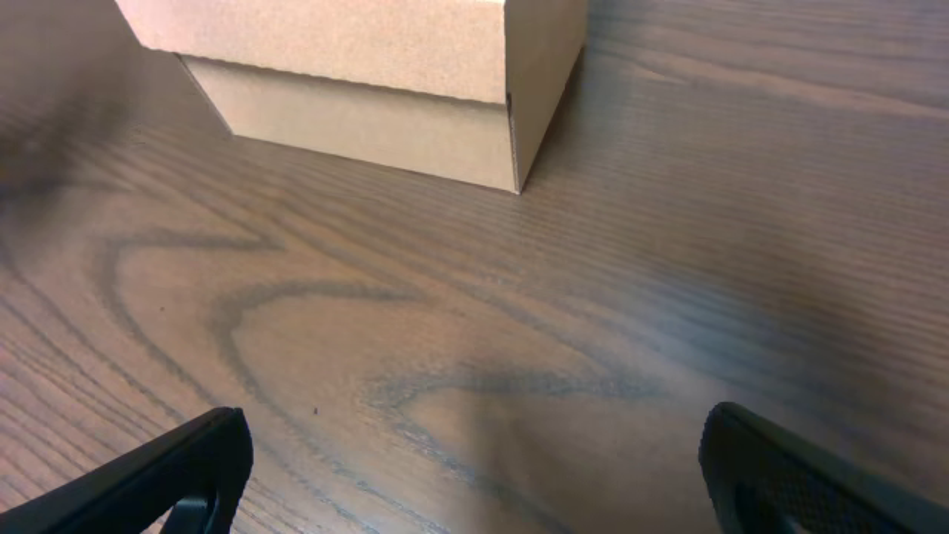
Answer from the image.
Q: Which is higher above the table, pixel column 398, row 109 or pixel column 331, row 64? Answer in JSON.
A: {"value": "pixel column 331, row 64"}
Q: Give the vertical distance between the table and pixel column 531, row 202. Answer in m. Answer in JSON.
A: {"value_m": 0.000}
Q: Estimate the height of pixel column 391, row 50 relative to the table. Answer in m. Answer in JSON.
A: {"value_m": 0.083}
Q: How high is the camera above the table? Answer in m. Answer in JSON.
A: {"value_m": 0.192}
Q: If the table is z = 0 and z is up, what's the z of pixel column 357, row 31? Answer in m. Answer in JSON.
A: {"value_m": 0.089}
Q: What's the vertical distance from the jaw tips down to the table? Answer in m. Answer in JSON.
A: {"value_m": 0.094}
